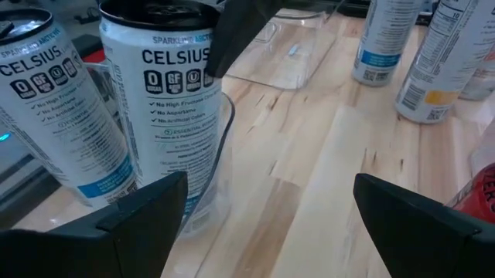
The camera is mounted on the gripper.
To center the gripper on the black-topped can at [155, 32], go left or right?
left
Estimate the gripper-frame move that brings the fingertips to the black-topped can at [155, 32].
left by 0.049 m / up by 0.063 m / forward by 0.015 m
